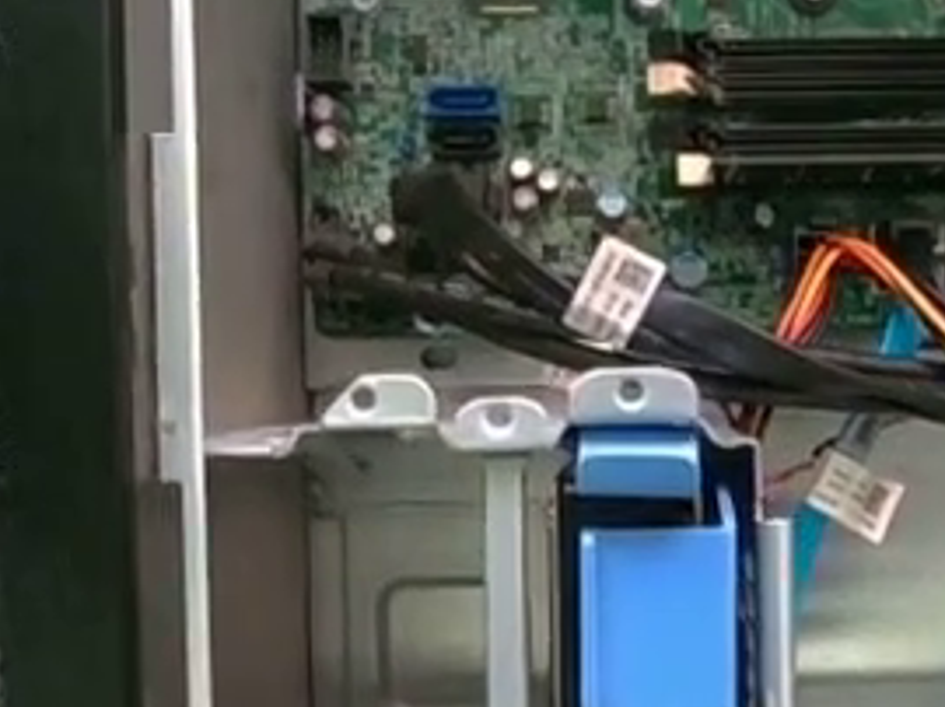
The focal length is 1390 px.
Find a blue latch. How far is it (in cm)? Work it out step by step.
Location: (656, 526)
Edge pixels: (575, 575), (740, 575)
Size in the image = 740 - 575 = 165 px
Actual size ~ 2.2 cm
Distance = focal length * actual size / size in the image = 1390 * 2.2 / 165 = 18.5 cm
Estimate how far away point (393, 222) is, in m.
0.323
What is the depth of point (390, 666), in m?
0.342
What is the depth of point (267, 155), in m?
0.290
